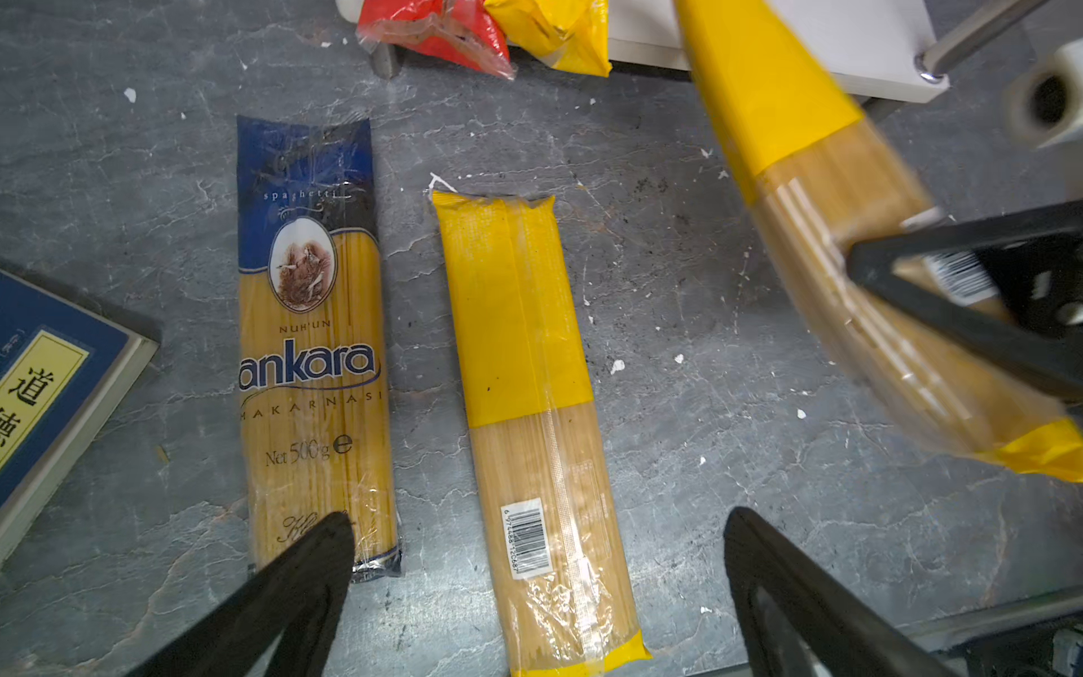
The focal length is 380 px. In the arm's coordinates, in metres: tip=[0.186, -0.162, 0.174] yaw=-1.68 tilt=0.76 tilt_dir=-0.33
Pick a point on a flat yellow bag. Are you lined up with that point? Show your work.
Flat yellow bag: pixel (522, 363)
Where the gripper would land, going straight down: (489, 478)
Offset right in the picture ≈ 0.019 m
Offset up in the picture ≈ 0.066 m
Picture right, in the arm's axes = (cos(yaw), sin(yaw)) = (cos(-1.68), sin(-1.68)) = (-0.109, -0.994)
Picture up, in the arm's axes = (-sin(yaw), cos(yaw)) = (0.994, -0.109)
Move = offset right · picture right + offset up · picture up = 0.019 · (-0.109, -0.994) + 0.066 · (0.994, -0.109) = (0.064, -0.026) m
New position = tip + move = (0.186, -0.162) + (0.064, -0.026) = (0.250, -0.188) m
Distance to move = √(0.064² + (-0.026)²) = 0.069 m
Lined up (within 0.02 m)? 0.069 ≥ 0.02, so no
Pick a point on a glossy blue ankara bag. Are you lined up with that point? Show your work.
Glossy blue ankara bag: pixel (313, 351)
Where the gripper would land, going straight down: (489, 478)
Offset right in the picture ≈ -0.103 m
Offset up in the picture ≈ 0.068 m
Picture right, in the arm's axes = (cos(yaw), sin(yaw)) = (cos(-1.68), sin(-1.68)) = (-0.109, -0.994)
Picture up, in the arm's axes = (-sin(yaw), cos(yaw)) = (0.994, -0.109)
Move = offset right · picture right + offset up · picture up = -0.103 · (-0.109, -0.994) + 0.068 · (0.994, -0.109) = (0.079, 0.095) m
New position = tip + move = (0.186, -0.162) + (0.079, 0.095) = (0.265, -0.067) m
Distance to move = √(0.079² + 0.095²) = 0.124 m
Lined up (within 0.02 m)? 0.124 ≥ 0.02, so no
